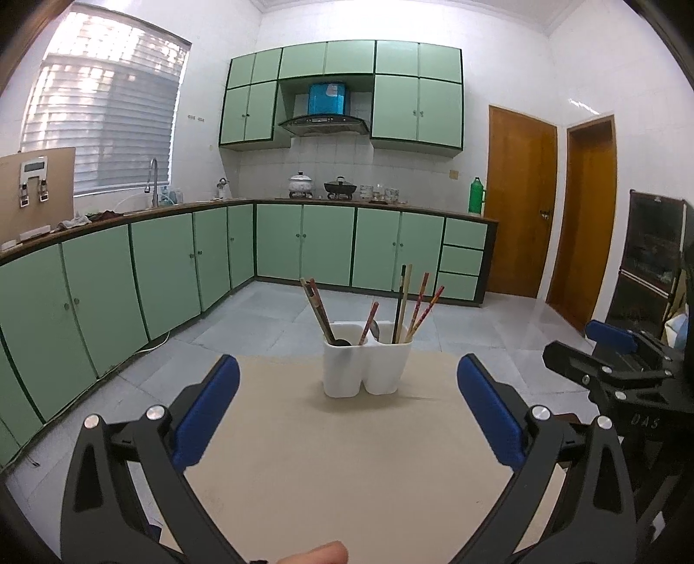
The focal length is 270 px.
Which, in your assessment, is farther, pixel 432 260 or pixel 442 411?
pixel 432 260

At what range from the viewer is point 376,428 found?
0.38 m

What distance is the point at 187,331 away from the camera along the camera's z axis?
4.829ft

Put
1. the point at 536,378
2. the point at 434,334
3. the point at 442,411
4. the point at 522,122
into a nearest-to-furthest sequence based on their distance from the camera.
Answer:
the point at 442,411 < the point at 536,378 < the point at 434,334 < the point at 522,122

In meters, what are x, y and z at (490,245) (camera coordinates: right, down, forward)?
(1.160, -0.324, 1.967)

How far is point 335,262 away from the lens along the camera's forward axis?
2.28 m

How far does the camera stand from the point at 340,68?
5.877ft

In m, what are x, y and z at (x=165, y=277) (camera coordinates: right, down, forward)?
(-1.071, -0.042, 1.289)

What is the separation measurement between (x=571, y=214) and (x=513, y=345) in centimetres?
173.5

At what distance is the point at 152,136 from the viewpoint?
54.35 inches

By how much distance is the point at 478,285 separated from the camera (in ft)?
6.86

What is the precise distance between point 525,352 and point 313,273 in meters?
1.83

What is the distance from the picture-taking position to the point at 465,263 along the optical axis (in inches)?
81.06

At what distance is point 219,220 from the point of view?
1.75 metres

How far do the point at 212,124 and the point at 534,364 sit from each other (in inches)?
131.52

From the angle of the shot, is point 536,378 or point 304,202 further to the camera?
point 304,202

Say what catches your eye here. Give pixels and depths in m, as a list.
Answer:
- tan table (347, 469): 0.304 m
- white two-compartment utensil holder (368, 368): 0.434 m

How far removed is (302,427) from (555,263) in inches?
118.82
